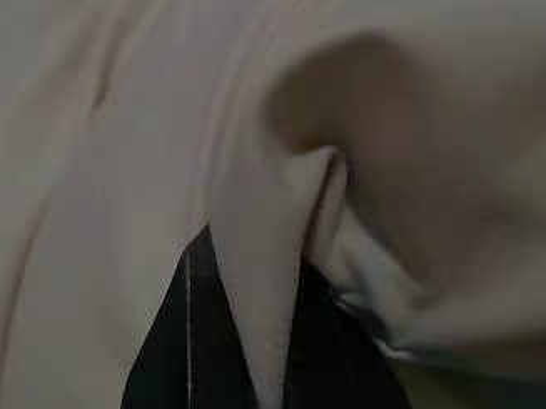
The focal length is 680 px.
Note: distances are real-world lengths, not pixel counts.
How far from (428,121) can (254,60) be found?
0.161ft

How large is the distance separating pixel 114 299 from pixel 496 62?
7.1 cm

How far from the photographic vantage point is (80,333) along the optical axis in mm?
113

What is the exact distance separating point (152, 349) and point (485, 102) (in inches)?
1.74

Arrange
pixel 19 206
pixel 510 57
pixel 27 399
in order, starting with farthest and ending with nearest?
pixel 19 206
pixel 27 399
pixel 510 57

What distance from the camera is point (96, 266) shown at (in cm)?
11.9

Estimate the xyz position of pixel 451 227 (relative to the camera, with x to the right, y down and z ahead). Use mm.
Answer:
(19, 2, 78)

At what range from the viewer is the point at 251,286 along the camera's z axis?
3.05 inches

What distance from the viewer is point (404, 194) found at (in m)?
0.079

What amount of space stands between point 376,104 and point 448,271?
0.020 metres

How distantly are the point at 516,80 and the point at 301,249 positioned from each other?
2.9cm

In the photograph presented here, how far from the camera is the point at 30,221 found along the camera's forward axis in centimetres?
14.3

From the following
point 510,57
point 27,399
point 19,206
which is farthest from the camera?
point 19,206

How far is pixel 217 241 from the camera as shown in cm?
8.1

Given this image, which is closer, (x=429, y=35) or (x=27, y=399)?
(x=429, y=35)

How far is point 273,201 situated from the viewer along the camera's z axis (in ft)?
0.255

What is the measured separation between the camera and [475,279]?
0.077 m

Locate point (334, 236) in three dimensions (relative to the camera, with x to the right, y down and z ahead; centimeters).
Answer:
(0.7, 0.3, 7.9)

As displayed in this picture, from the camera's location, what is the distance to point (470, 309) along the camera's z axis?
7.7cm

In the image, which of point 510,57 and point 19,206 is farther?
point 19,206

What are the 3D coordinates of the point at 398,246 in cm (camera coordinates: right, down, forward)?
(1.4, 0.5, 8.1)

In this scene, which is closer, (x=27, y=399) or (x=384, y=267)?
(x=384, y=267)
